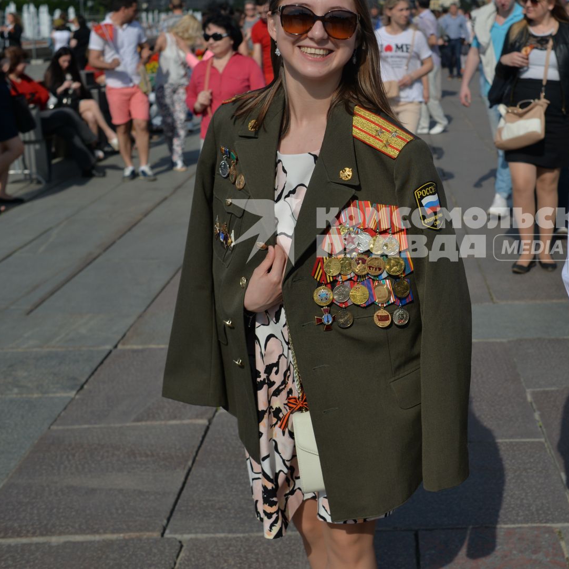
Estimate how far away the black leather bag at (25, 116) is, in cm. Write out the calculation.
Opposite edges: (18, 94), (27, 132)
Real size ≈ 38.4 cm
Apparent size = sqrt((27 - 18)^2 + (132 - 94)^2) = 39 px
Focal length ≈ 940 px
Distance = focal length * real size / apparent size = 940 * 38.4 / 39 = 925.5 cm
